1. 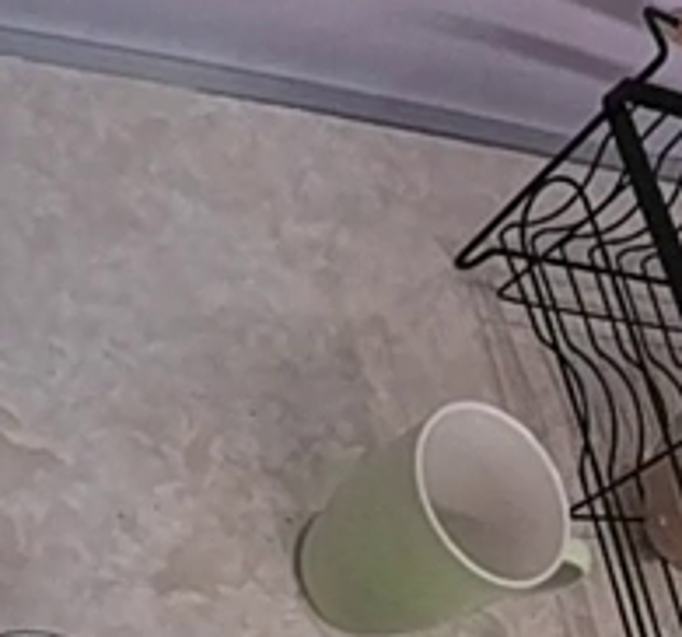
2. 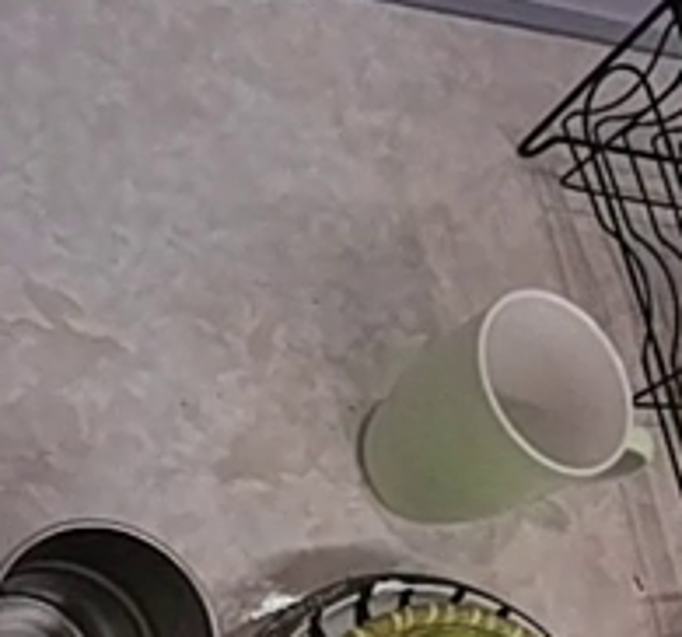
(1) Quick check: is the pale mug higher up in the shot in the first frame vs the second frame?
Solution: no
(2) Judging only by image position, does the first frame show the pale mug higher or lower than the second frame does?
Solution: lower
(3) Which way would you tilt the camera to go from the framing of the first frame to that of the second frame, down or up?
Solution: down
